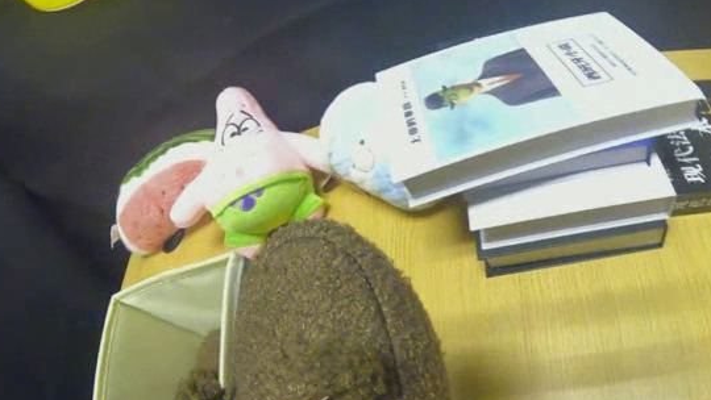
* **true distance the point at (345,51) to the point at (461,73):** 28.6 centimeters.
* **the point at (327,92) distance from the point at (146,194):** 32.4 centimeters.
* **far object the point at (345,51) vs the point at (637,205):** The point at (345,51).
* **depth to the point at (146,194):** 61.7 centimeters.
